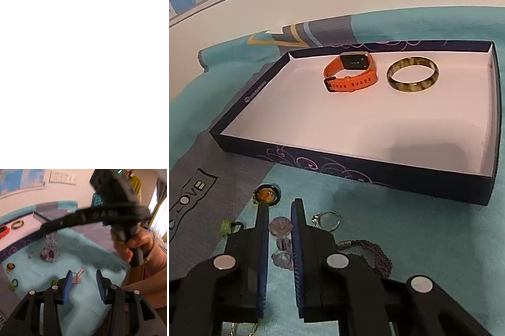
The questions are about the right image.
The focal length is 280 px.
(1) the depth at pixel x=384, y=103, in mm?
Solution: 282 millimetres
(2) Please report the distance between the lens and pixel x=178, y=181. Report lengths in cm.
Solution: 30.6 centimetres
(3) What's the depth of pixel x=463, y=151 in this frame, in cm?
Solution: 21.2 centimetres
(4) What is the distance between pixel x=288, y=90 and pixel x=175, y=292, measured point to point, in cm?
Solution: 33.4 centimetres
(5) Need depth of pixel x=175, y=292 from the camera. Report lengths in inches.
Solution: 2.6 inches
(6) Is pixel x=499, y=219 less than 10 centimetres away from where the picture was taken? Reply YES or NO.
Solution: NO
